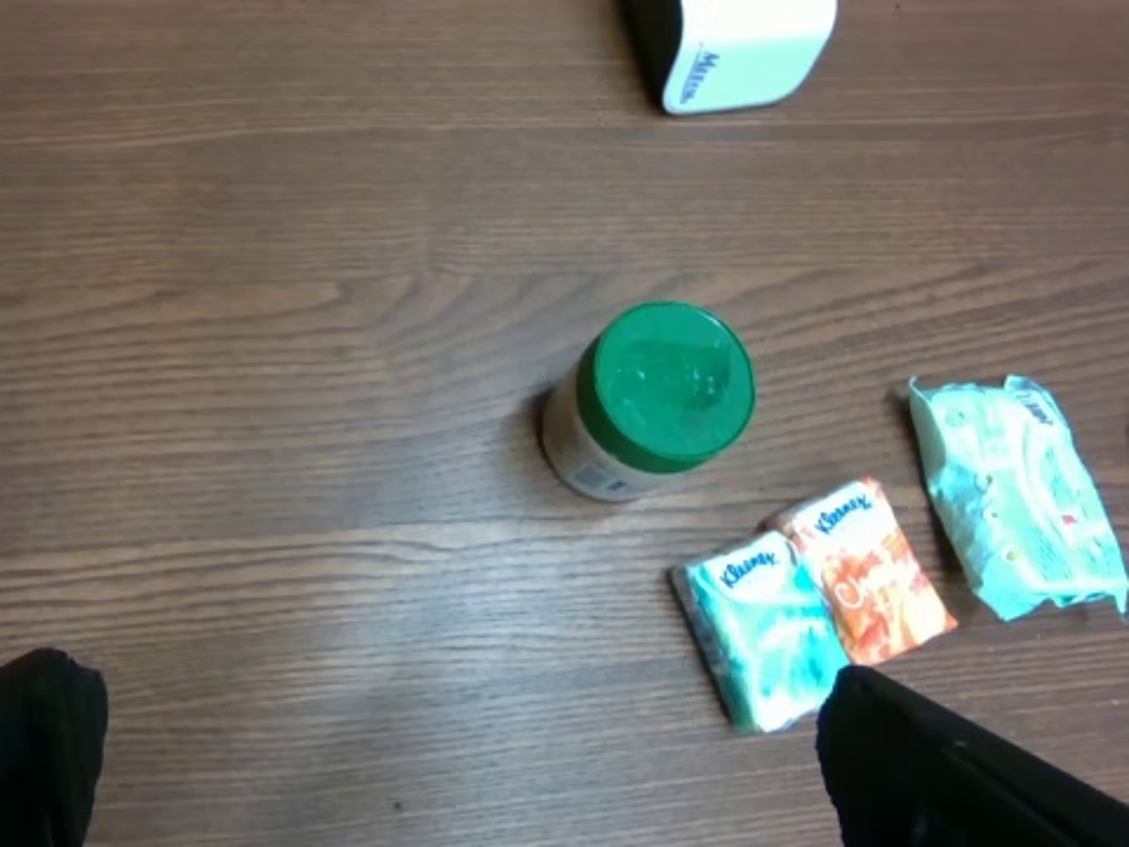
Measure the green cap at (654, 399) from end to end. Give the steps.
Physical span ≈ 6.8 cm
Edge pixels: (606, 448), (726, 328)
Apparent span = √((726 - 606)² + (448 - 328)²) = 170 px
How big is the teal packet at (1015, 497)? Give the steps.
Physical span ≈ 11.0 cm
Edge pixels: (966, 385), (1062, 605)
Apparent span = √((1062 - 966)² + (605 - 385)²) = 240 px
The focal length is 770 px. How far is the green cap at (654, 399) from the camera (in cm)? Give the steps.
Distance from the camera = focal length × physical span / apparent span = 770 × 6.8 / 170 = 30.8 cm
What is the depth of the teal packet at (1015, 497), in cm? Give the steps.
Distance from the camera = focal length × physical span / apparent span = 770 × 11.0 / 240 = 35.3 cm
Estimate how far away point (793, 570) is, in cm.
33.4
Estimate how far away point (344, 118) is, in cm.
40.4
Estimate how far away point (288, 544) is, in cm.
33.8
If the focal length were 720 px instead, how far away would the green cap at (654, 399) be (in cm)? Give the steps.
Distance from the camera = focal length × physical span / apparent span = 720 × 6.8 / 170 = 28.8 cm
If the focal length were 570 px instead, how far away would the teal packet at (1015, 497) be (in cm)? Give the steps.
Distance from the camera = focal length × physical span / apparent span = 570 × 11.0 / 240 = 26.1 cm
